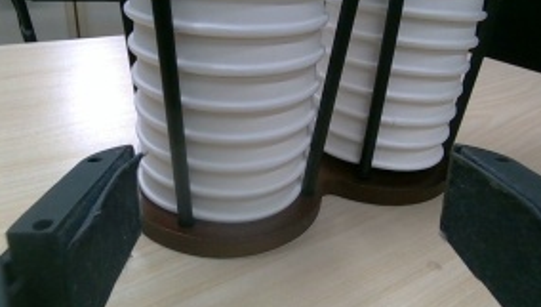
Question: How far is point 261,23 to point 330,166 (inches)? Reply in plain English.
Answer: Just about 4.4 inches.

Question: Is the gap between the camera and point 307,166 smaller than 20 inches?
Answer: Yes

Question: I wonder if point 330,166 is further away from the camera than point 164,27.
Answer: Yes

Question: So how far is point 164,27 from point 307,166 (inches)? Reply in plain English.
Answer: About 3.9 inches.

